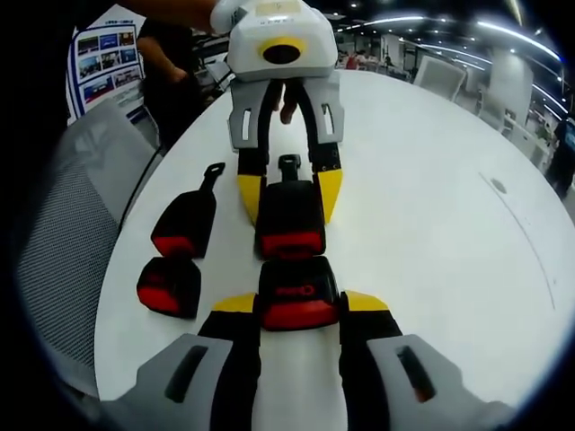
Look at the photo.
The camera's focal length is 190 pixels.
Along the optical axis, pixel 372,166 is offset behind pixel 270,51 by 5.1in.
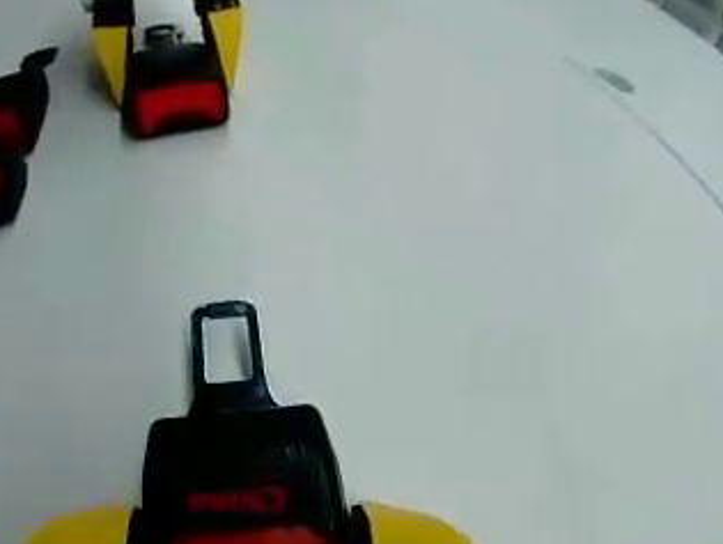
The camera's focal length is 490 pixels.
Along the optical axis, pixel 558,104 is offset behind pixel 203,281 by 5.6in.
